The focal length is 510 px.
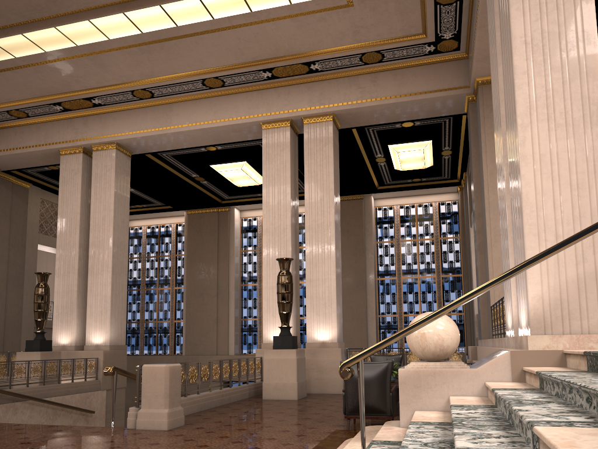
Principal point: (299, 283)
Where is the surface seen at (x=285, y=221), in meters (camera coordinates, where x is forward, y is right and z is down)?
(11.97, -0.32, -1.43)

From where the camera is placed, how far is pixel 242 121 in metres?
12.4

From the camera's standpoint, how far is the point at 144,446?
17.6 feet

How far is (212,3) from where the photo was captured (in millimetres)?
9509

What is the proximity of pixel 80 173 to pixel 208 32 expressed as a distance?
561 cm

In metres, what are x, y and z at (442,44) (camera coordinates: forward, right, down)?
(10.75, 3.01, -4.99)

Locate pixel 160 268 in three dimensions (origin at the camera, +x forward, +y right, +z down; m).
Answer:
(21.06, -5.65, -0.64)

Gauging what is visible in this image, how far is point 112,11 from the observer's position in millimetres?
9745

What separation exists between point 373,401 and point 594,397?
3947 millimetres

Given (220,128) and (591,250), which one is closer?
(591,250)

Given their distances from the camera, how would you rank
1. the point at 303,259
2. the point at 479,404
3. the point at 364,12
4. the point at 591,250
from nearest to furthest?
the point at 479,404, the point at 591,250, the point at 364,12, the point at 303,259

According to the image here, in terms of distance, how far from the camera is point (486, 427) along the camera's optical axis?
278cm

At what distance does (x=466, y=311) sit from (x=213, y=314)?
9.13 metres

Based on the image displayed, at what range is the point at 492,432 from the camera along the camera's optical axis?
2616mm

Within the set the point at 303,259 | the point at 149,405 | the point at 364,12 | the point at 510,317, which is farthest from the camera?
the point at 303,259

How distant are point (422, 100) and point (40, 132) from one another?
10.1 m

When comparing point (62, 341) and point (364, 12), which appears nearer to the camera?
point (364, 12)

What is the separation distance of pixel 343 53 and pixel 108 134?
21.1 feet

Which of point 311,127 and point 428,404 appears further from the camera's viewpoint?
point 311,127

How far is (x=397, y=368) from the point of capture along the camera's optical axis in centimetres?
817

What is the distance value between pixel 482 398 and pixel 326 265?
24.6 ft

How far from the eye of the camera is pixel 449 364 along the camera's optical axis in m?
4.60

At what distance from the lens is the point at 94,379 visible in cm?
1253
